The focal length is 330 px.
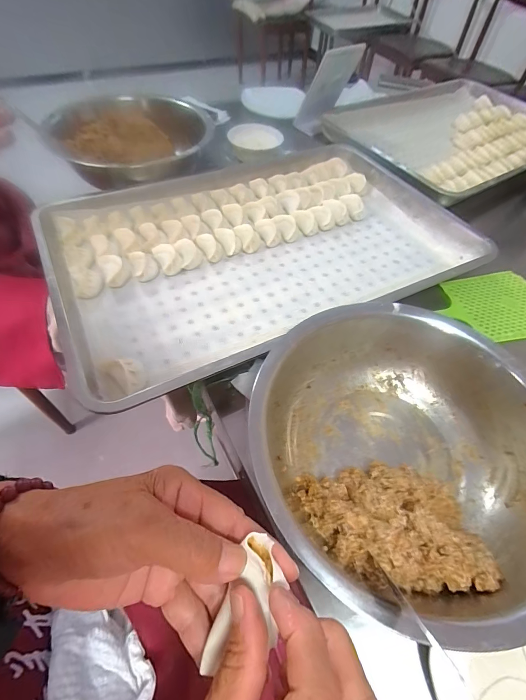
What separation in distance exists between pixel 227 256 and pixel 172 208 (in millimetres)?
140

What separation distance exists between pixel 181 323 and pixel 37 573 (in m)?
0.305

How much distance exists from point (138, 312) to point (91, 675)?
347 millimetres

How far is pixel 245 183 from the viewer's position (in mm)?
613

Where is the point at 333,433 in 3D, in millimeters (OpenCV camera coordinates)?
(78, 92, 369)

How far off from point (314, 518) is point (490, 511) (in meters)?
0.171

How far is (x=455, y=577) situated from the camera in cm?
25.1

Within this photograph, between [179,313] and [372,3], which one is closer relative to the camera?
[179,313]

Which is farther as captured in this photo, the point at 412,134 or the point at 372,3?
the point at 372,3

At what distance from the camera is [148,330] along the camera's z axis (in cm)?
41.9

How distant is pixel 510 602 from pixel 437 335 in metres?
0.234

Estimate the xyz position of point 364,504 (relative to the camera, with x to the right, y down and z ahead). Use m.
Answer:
(0.089, 0.135, 0.292)

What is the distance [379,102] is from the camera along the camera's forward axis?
81.9cm

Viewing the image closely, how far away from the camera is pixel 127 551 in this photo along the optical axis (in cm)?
16.1

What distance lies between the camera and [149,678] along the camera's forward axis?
24.2 cm

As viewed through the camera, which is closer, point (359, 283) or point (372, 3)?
point (359, 283)

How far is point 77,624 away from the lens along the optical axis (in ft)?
0.803

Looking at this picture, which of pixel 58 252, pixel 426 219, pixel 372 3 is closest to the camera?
pixel 58 252

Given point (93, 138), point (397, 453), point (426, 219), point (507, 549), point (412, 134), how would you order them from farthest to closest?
1. point (412, 134)
2. point (93, 138)
3. point (426, 219)
4. point (397, 453)
5. point (507, 549)

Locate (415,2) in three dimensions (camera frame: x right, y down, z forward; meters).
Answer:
(0.902, -2.054, 1.976)

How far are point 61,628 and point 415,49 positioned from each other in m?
2.725

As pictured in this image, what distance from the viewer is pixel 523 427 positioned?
0.328 metres

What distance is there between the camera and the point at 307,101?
0.759 meters
